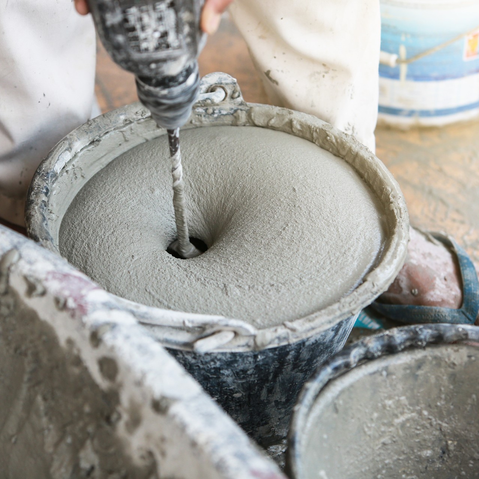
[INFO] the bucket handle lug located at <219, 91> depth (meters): 0.87
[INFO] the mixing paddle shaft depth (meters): 0.76
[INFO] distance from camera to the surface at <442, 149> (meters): 1.22
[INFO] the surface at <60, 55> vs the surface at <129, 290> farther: surface at <60, 55>
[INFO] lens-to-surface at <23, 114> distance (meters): 0.91
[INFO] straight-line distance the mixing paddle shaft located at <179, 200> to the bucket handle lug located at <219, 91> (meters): 0.15
